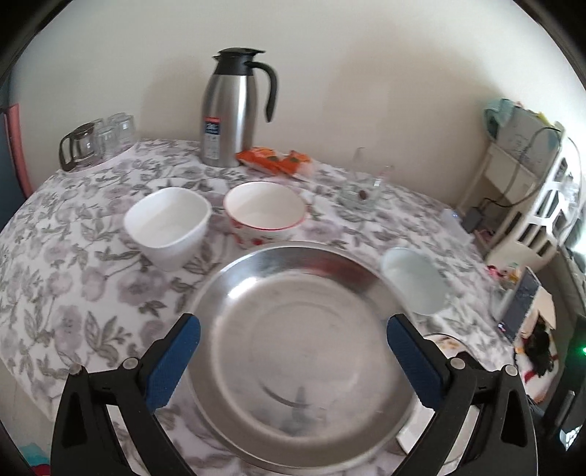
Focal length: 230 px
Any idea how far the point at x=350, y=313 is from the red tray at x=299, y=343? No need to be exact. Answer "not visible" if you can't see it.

not visible

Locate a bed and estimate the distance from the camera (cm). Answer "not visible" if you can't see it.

not visible

So how far is the steel plate at x=293, y=352 from the point at x=304, y=107? No need to be exact. Answer "not visible" if you can't see it.

56 centimeters

